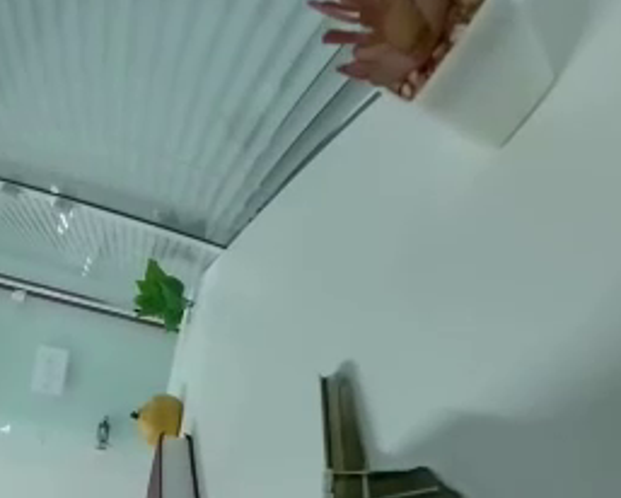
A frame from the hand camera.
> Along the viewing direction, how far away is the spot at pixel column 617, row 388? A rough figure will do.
The depth is 4 inches.
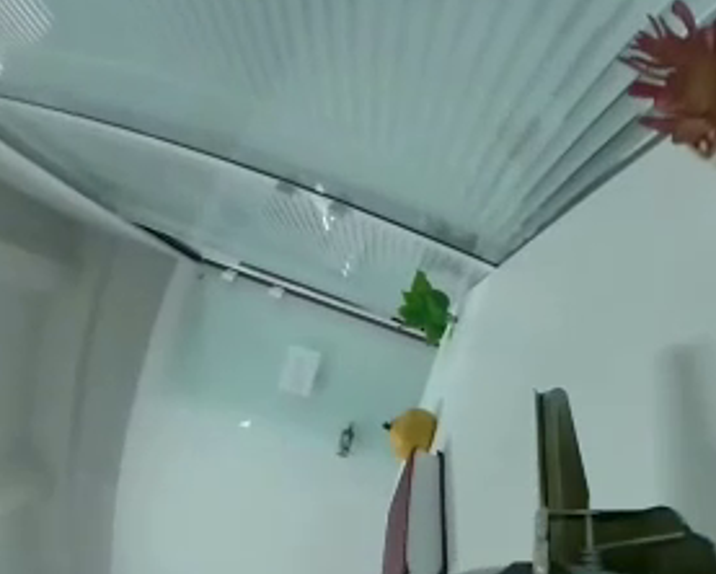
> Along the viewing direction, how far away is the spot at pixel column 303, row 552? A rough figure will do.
The depth is 104 inches.
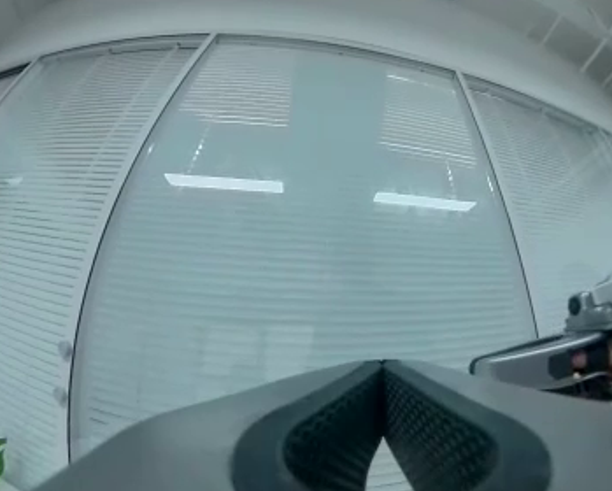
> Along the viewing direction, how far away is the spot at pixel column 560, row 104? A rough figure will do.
The depth is 37 inches.
